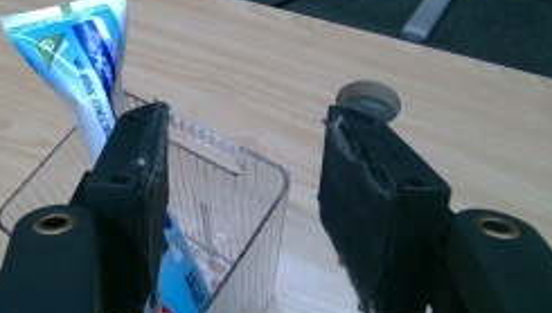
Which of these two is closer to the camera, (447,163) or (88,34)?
(88,34)

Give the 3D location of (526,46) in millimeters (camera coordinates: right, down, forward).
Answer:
(666, -300, 1406)

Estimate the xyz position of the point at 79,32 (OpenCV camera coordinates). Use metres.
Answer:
(-0.089, -0.056, 0.210)

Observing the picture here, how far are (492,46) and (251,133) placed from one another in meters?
1.223

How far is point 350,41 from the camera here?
1.461ft

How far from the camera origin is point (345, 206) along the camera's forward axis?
0.093 metres

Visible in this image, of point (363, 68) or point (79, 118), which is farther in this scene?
point (363, 68)

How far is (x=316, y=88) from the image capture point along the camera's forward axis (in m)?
0.409

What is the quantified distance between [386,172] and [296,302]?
0.234m

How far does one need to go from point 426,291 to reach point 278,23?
408 mm

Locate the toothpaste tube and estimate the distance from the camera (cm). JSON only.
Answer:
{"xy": [86, 70], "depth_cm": 20.6}

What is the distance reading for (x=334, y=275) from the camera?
0.310m

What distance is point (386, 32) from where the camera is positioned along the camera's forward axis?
143.8 cm

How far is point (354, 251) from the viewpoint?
3.56 inches

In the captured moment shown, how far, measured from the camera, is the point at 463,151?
0.369 m

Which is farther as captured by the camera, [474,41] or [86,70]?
[474,41]

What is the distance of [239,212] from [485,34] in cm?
136.5

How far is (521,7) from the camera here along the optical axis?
1.504 metres
